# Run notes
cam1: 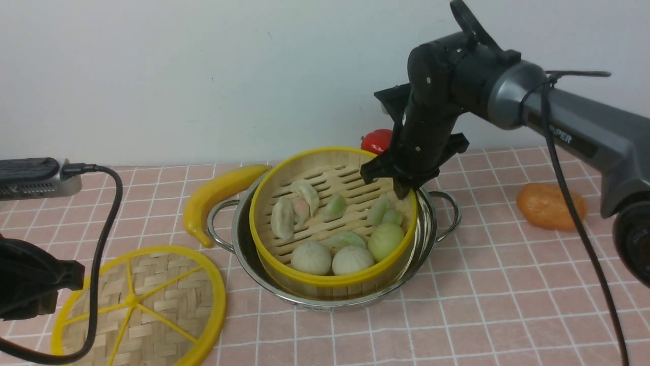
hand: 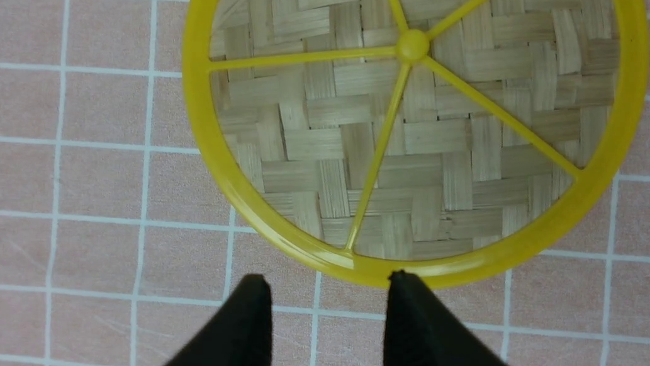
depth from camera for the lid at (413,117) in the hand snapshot Looks like 27.4 centimetres.
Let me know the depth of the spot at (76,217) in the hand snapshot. Somewhere near 30.0 centimetres.
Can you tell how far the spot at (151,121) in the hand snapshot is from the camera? Maybe 29.5 centimetres.
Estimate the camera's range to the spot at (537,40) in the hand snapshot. Close to 26.7 centimetres.
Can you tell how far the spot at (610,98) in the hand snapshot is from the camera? 26.6 centimetres from the camera.
